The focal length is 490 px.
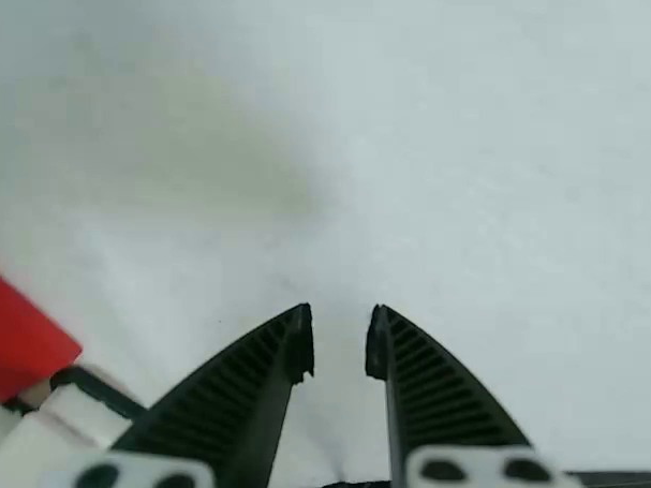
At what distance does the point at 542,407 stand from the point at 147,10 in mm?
203

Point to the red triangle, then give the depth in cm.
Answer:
(13,334), 22.2 cm

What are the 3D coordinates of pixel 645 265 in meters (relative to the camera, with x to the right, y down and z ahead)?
(0.105, 0.007, 0.163)

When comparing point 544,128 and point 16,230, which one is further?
point 16,230

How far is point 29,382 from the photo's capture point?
23.8cm

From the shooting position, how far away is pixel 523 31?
132mm

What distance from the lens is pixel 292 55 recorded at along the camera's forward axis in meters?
0.14

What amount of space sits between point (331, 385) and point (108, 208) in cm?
11.6

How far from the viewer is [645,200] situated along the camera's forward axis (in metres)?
0.15

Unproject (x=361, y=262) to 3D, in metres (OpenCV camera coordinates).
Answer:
(0.013, 0.007, 0.177)

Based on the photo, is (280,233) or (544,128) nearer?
(544,128)

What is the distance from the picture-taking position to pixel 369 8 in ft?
0.44

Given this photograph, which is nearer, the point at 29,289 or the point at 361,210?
the point at 361,210

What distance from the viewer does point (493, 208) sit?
0.523ft

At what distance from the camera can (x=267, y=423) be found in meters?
0.10

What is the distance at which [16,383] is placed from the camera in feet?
0.78

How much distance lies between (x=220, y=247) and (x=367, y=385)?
8.7cm
